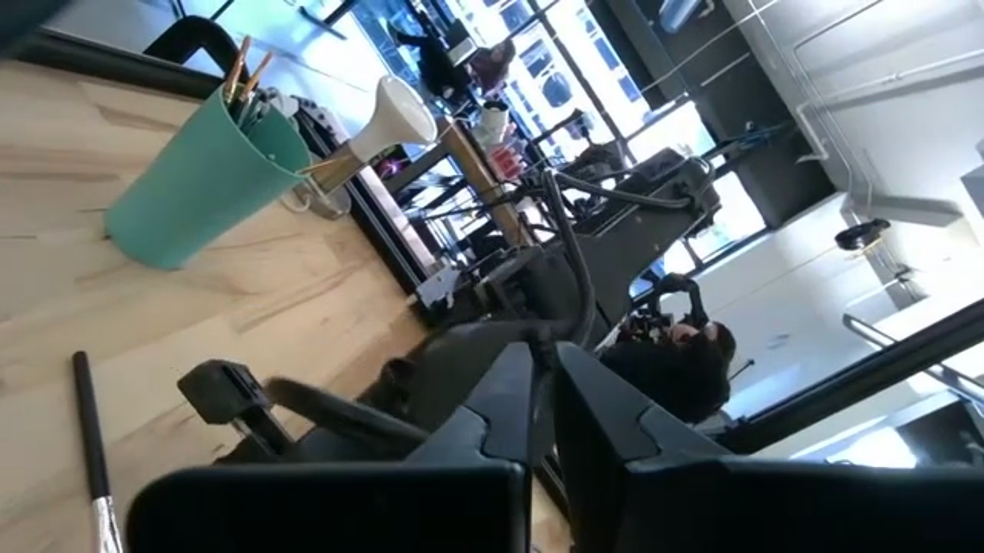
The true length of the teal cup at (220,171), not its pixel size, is 145 millimetres.
